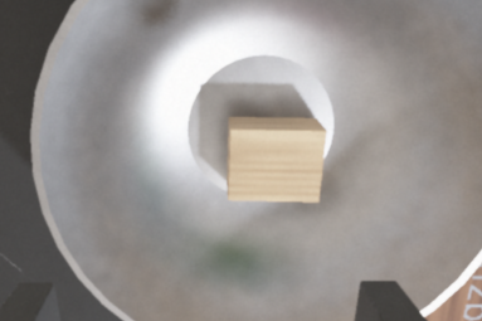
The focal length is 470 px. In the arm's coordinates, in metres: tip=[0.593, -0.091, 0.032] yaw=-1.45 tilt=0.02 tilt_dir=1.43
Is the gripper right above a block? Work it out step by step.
Block: pixel (274, 159)
Where the gripper would land: (210, 164)
Gap right in the image ≈ 0.029 m
Gap up in the image ≈ 0.011 m
Image right, in the arm's axes = (cos(yaw), sin(yaw)) = (cos(-1.45), sin(-1.45)) = (0.121, -0.993)
Image up, in the arm's axes = (-sin(yaw), cos(yaw)) = (0.993, 0.121)
Move = gap right × image right + gap up × image up = 0.029 × (0.121, -0.993) + 0.011 × (0.993, 0.121) = (0.014, -0.027) m
Target = tip + move = (0.593, -0.091) + (0.014, -0.027) = (0.607, -0.118) m
Length of the move = √(0.014² + (-0.027)²) = 0.030 m
Lined up (within 0.02 m)? 0.030 ≥ 0.02, so no
